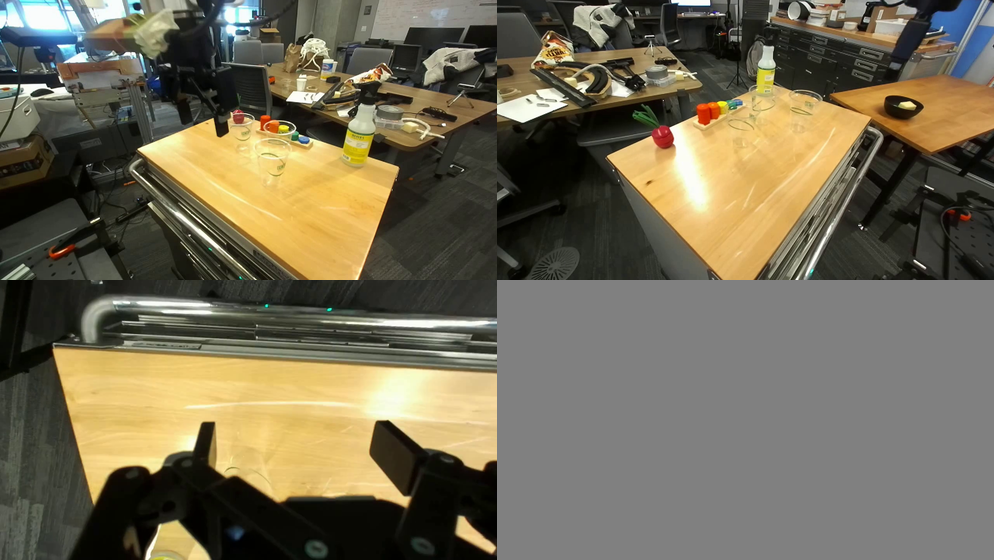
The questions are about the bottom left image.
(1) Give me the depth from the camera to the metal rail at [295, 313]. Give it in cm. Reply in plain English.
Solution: The depth of the metal rail at [295, 313] is 35.4 centimetres.
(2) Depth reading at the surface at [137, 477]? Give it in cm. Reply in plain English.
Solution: In this image, the depth of the surface at [137, 477] is roughly 10.5 centimetres.
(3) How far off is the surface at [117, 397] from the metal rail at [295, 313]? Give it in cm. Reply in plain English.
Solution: The Euclidean distance from the metal rail at [295, 313] to the surface at [117, 397] measures 25.8 centimetres.
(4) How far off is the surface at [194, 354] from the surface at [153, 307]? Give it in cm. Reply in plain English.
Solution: The actual distance between the surface at [153, 307] and the surface at [194, 354] is close to 7.6 centimetres.
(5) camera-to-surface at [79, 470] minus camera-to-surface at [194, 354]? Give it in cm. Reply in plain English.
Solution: From the camera, the surface at [79, 470] is more distant than the surface at [194, 354] by 121.4 centimetres.
